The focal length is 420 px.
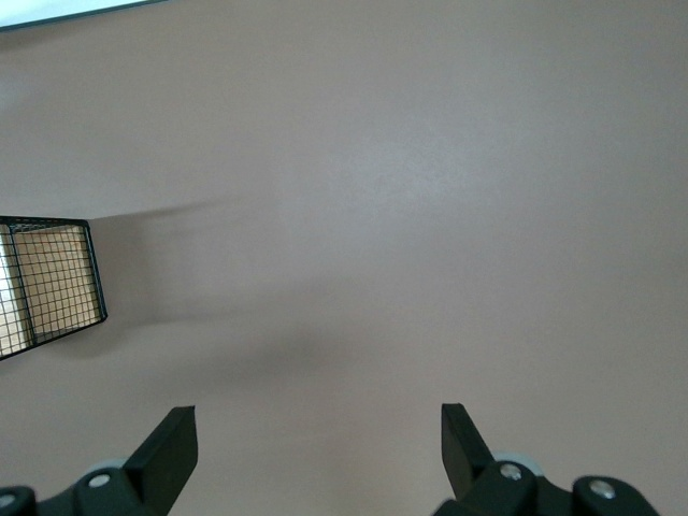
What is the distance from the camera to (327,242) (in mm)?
631

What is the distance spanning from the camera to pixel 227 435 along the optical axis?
66.3 cm

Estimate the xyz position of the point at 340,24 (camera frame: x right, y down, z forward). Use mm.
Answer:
(-9, -343, 602)

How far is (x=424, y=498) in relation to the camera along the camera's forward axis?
664 millimetres

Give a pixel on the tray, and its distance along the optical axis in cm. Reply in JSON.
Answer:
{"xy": [48, 283], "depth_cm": 54.8}

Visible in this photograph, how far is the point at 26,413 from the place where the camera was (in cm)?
66.8

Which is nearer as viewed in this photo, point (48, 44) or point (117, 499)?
point (117, 499)

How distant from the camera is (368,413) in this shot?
65.3 centimetres

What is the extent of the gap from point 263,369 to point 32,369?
1.228ft

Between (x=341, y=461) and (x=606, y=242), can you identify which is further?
(x=341, y=461)

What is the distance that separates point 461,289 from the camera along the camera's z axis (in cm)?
63.2

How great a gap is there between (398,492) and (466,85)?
63.9 cm

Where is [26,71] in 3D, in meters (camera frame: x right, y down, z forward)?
(-0.481, -0.283, 0.620)

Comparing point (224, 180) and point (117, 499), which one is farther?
point (224, 180)

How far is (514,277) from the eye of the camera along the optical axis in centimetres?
62.8

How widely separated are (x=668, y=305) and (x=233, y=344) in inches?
26.30

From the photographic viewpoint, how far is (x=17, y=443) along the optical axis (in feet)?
2.208

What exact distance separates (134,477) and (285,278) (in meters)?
0.527
